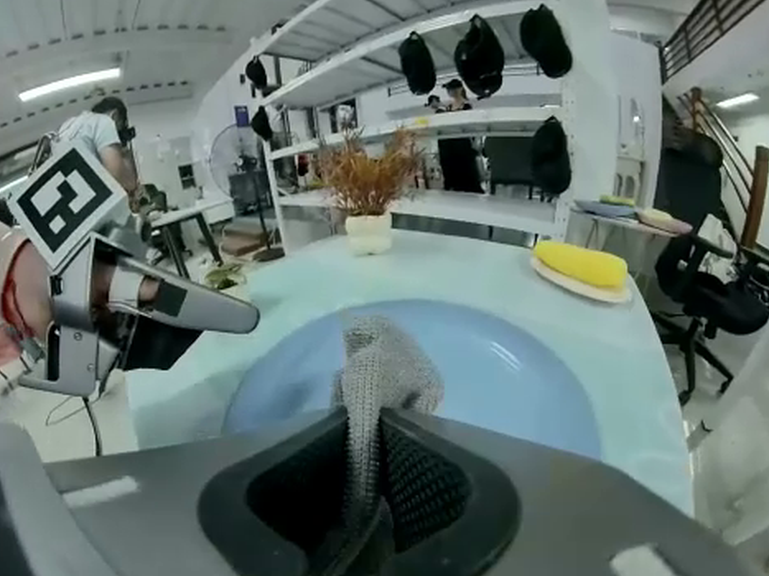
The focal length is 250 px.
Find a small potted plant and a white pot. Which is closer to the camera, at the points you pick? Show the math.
Small potted plant: at (363, 186), depth ≈ 42.2 cm
White pot: at (368, 232), depth ≈ 47.8 cm
Depths: 42.2 < 47.8
Closer: small potted plant
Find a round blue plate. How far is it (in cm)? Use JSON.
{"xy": [506, 384], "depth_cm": 18.2}
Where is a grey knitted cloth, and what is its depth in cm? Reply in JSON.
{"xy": [389, 371], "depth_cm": 11.2}
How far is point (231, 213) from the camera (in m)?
3.942
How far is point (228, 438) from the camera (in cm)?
6.8
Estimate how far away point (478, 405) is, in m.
0.175
